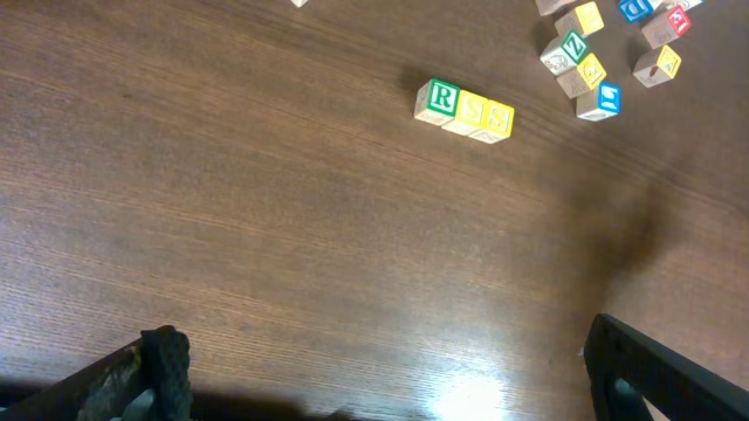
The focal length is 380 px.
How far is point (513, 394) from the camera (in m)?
0.391
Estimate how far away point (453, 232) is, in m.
0.379
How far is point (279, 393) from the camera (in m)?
0.322
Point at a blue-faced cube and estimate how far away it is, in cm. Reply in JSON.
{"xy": [599, 103], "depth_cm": 40.6}
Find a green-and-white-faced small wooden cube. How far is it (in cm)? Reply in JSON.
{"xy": [438, 95], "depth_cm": 34.8}
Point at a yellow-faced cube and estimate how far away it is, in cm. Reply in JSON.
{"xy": [472, 103], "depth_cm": 35.8}
